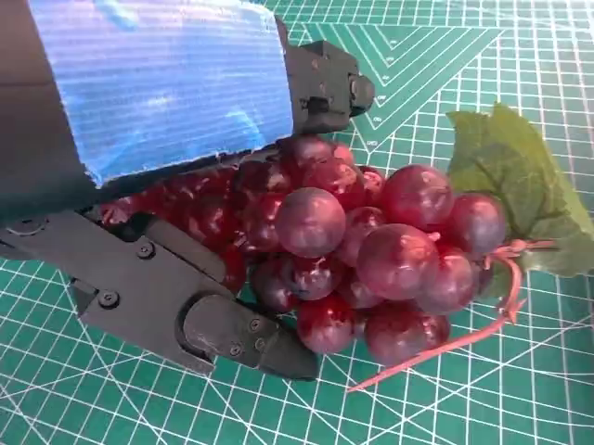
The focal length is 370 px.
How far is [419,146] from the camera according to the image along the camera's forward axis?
0.180m

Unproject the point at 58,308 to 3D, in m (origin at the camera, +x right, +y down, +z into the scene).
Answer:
(-0.101, 0.036, 0.154)

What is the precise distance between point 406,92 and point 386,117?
0.077ft

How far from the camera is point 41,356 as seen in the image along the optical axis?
14.3 cm

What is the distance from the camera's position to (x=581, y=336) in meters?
0.123

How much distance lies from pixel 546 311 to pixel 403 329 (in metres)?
0.063

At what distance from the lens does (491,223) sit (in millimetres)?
99

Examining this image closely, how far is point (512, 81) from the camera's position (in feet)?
0.649

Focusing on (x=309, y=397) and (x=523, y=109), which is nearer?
(x=309, y=397)

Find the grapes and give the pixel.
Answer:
(371, 251)

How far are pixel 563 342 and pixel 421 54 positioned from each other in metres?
0.173

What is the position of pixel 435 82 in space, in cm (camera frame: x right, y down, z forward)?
(7.9, -8.1, 20.4)

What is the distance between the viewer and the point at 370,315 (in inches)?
4.39

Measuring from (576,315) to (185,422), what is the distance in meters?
0.141

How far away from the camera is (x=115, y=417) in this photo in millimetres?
127

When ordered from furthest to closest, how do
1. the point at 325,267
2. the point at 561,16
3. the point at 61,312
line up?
the point at 561,16
the point at 61,312
the point at 325,267

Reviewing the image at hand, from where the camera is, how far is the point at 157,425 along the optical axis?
0.409ft

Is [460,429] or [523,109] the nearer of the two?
[460,429]
